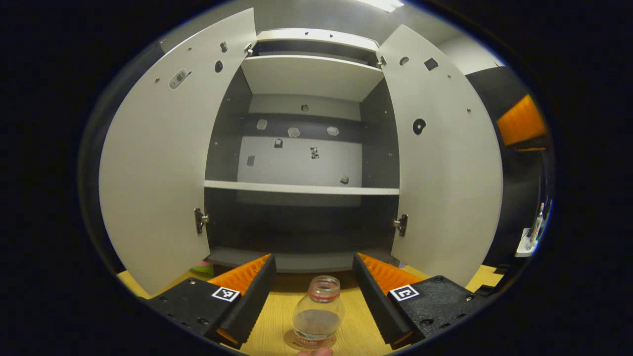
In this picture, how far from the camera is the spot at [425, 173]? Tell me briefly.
The camera is separated from the spot at [425, 173] by 27.0 cm.
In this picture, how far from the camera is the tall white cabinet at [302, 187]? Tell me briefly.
The camera is separated from the tall white cabinet at [302, 187] by 30.6 cm.
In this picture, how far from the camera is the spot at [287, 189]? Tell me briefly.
The camera is separated from the spot at [287, 189] by 29.9 cm.
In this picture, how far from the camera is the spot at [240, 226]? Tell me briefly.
The camera is separated from the spot at [240, 226] by 51.4 cm.
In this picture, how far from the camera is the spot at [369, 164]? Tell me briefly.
The camera is separated from the spot at [369, 164] by 55.5 cm.
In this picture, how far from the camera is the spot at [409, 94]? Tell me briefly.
The camera is separated from the spot at [409, 94] by 28.7 cm.
